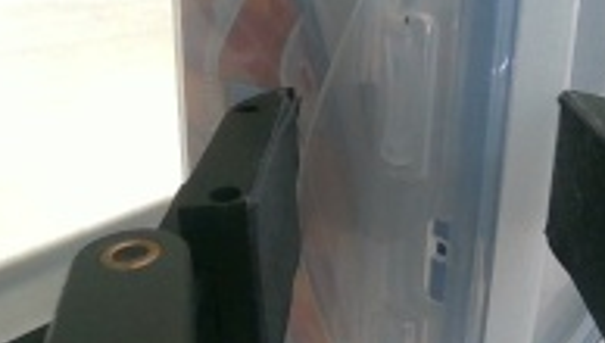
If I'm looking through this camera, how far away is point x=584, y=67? Maybe 155 mm.
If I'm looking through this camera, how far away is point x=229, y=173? Maybe 89 mm.
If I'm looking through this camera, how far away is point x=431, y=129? Maybe 104 mm.
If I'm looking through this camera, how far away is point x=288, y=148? Maybe 105 mm.
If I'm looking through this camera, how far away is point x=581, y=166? Maybe 96 mm.
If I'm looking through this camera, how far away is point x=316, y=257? Maybe 138 mm.
